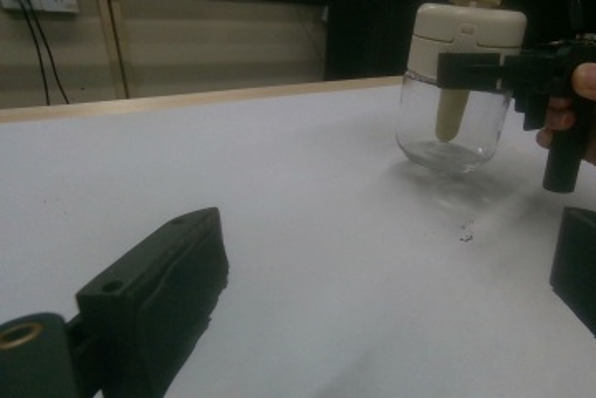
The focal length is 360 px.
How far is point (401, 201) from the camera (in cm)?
28.7
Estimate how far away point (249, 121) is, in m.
0.371
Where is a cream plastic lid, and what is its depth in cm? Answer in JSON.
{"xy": [454, 29], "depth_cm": 24.3}
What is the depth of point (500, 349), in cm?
18.3
